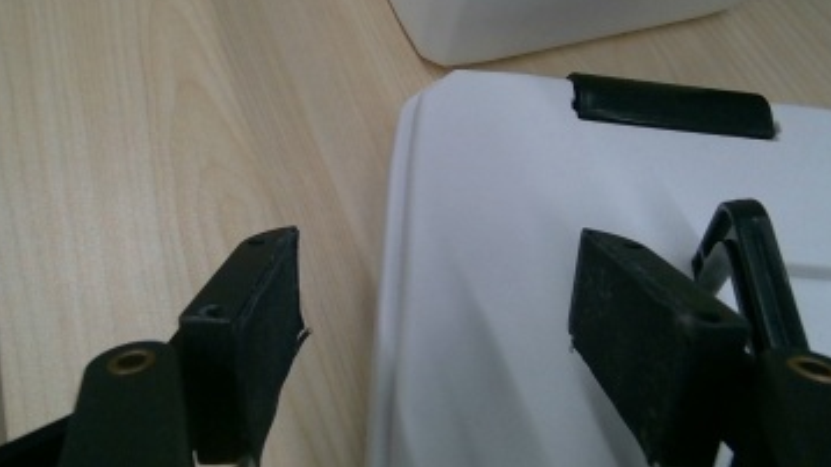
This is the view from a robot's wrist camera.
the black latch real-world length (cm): 6.7
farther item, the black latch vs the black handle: black latch
